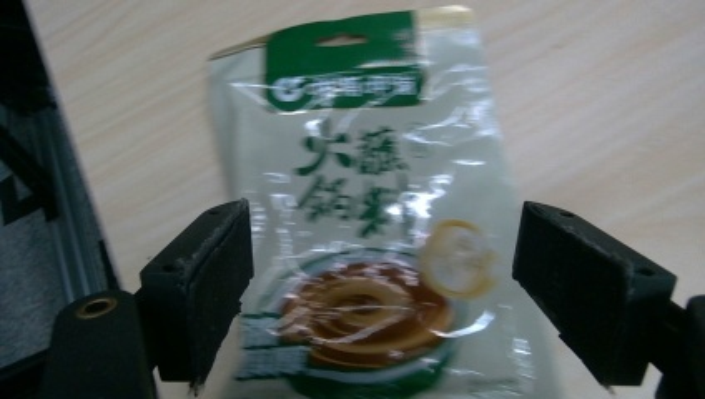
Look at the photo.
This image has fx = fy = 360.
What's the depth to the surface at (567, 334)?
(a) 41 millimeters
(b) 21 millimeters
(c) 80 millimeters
c
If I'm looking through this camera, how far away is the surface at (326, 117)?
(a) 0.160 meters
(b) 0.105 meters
a
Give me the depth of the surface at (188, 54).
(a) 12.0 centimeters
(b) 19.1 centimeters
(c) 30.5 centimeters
b
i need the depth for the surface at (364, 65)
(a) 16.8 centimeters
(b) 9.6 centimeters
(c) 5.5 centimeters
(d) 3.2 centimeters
a
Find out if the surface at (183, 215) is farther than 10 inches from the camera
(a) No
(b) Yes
a
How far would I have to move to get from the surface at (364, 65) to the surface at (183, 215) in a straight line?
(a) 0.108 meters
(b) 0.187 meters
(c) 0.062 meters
a
